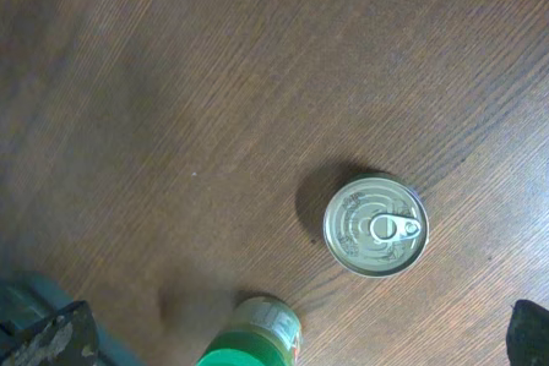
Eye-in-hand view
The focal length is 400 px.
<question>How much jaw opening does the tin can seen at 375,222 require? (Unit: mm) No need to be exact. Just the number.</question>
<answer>75</answer>
